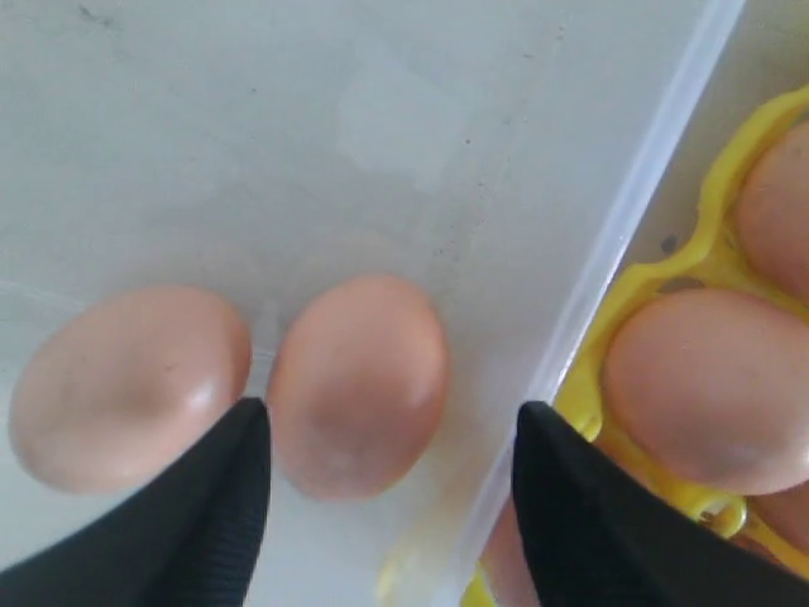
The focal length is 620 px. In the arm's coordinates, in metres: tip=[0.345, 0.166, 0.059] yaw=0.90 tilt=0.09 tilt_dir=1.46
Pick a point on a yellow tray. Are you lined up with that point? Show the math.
Yellow tray: pixel (716, 245)
Where the gripper would land: (395, 415)
Gap right in the picture ≈ 0.072 m
Gap up in the picture ≈ 0.033 m
Picture right, in the arm's axes = (cos(yaw), sin(yaw)) = (cos(0.90), sin(0.90)) = (0.622, 0.783)
Picture up, in the arm's axes = (-sin(yaw), cos(yaw)) = (-0.783, 0.622)
Move = gap right * picture right + gap up * picture up = 0.072 * (0.622, 0.783) + 0.033 * (-0.783, 0.622) = (0.019, 0.077) m
New position = tip + move = (0.345, 0.166) + (0.019, 0.077) = (0.364, 0.243) m
Distance to move = sqrt(0.019^2 + 0.077^2) = 0.079 m
Lined up (within 0.02 m)? 0.079 >= 0.02, so no
